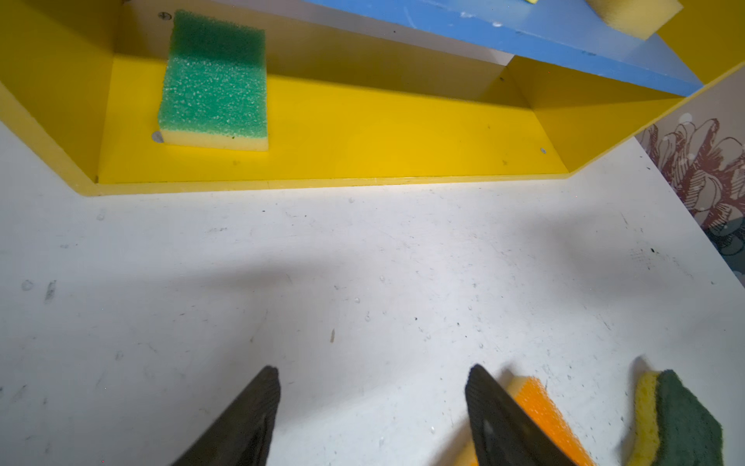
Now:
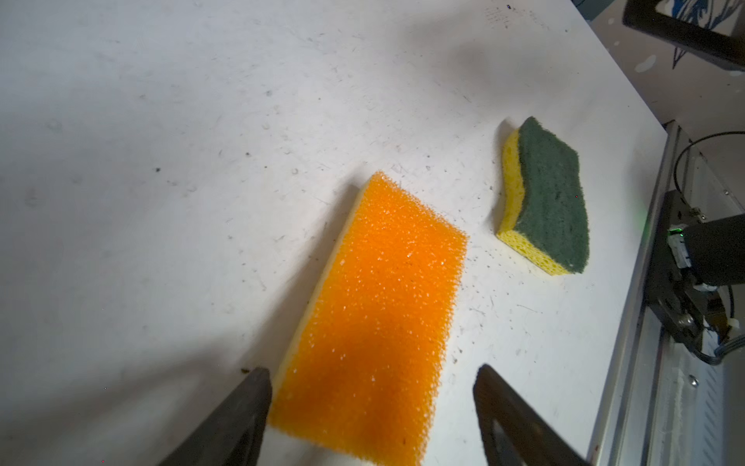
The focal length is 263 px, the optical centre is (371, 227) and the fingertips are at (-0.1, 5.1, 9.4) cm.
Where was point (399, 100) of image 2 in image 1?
[553, 312]
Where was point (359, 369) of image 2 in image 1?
out of view
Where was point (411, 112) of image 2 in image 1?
[561, 324]
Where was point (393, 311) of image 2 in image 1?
out of view
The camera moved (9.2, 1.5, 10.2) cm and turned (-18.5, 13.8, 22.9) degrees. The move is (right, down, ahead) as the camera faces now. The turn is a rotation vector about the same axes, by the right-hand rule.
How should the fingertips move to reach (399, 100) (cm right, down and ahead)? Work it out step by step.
Match in image 1: (553, 312)
Lens distortion: small
Without the rotation = (553, 312) rotated by (18.5, -13.8, -22.9) degrees = (471, 166)
Disparity in x = 471 - 399 = 72 px
Pixels from centre = 471 - 371 = 100 px
Depth = (focal length * move right - pixels from centre * move ahead) / disparity = (263 * 9.2 - 100 * 10.2) / 72 = (2419.6 - 1020) / 72 = 1399.6 / 72 = 19.4 cm
Right of the camera ≈ 2.1 cm
Down from the camera ≈ -8.7 cm
Offset = (right, down, depth) - fingertips = (2.1, -8.7, 19.4) - (-0.1, 5.1, 9.4) = (2.2, -13.8, 10.0) cm
Between the fingers? no
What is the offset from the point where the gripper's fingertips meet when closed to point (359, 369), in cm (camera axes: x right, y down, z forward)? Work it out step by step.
Match in image 1: out of view, so can't triangulate
Depth by eye ≈ 11.4 cm
Right of the camera ≈ -0.5 cm
Down from the camera ≈ 5.8 cm
Offset = (right, down, depth) - fingertips = (-0.5, 5.8, 11.4) - (-0.1, 5.1, 9.4) = (-0.4, 0.7, 2.0) cm
Between the fingers? maybe
